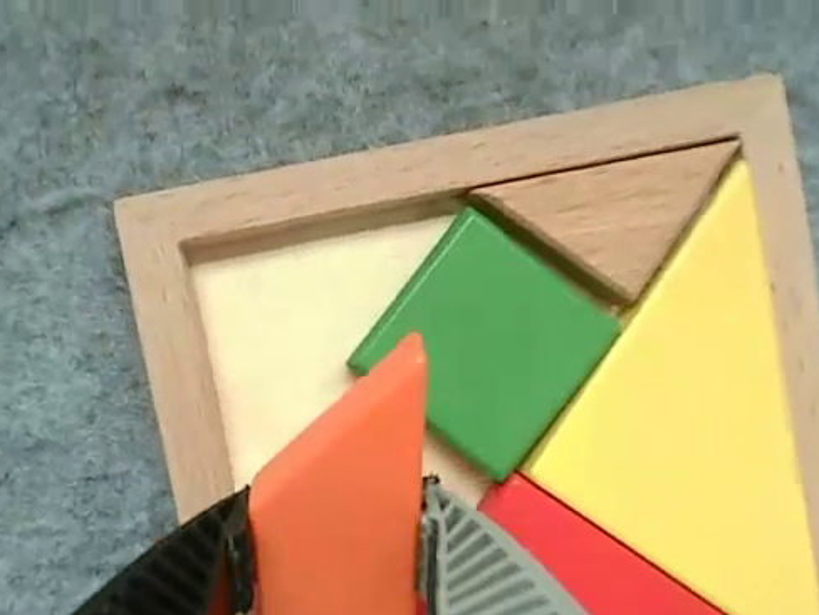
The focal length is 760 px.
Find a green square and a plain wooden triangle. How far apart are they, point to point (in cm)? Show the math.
Green square: at (514, 340), depth: about 13.4 cm
Plain wooden triangle: at (615, 217), depth: about 13.5 cm
Difference across the image: about 2.8 cm
Depth difference = 13.5 - 13.4 = 0.1 cm
Distance = sqrt(difference across the image^2 + depth difference^2) = sqrt(2.8^2 + 0.1^2) = 2.8 cm
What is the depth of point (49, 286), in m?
0.143
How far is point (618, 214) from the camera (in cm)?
13.5
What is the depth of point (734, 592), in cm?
13.8
